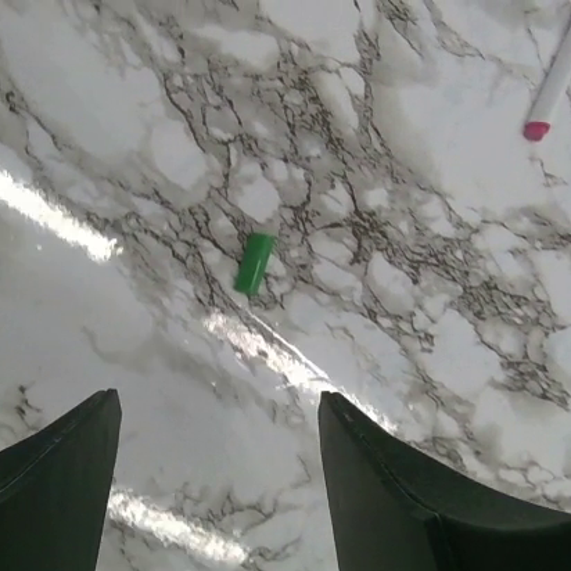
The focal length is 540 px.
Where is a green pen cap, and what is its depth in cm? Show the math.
Pixel: (252, 262)
Edge pixels: (244, 292), (263, 233)
Span in pixels = √((263 − 244)² + (292 − 233)²) = 62 px
True span ≈ 3.1 cm
Depth = focal length × true span ÷ span in pixels = 540 × 3.1 ÷ 62 = 27.0 cm
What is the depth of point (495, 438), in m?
0.343
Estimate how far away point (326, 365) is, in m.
0.297
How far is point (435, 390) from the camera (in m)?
0.323
